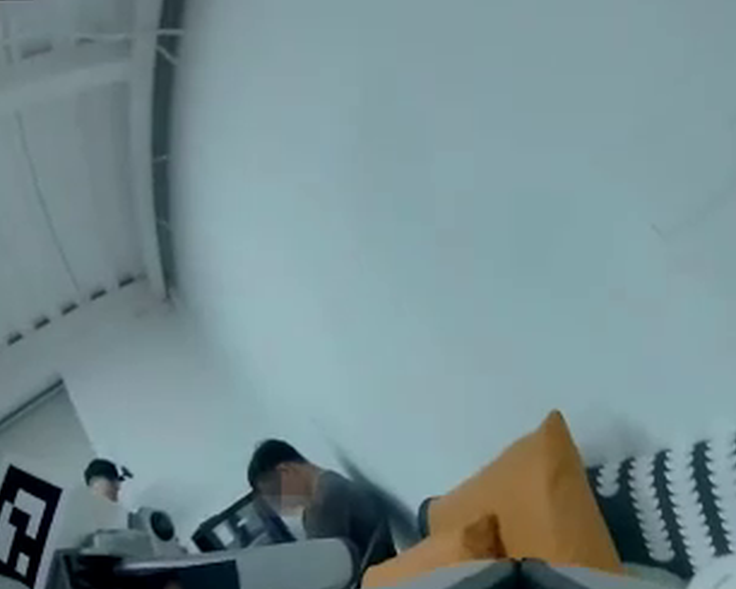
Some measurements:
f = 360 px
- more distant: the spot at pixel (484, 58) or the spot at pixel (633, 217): The spot at pixel (484, 58)
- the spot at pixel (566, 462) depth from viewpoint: 15 in
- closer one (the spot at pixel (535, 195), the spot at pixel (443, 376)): The spot at pixel (535, 195)
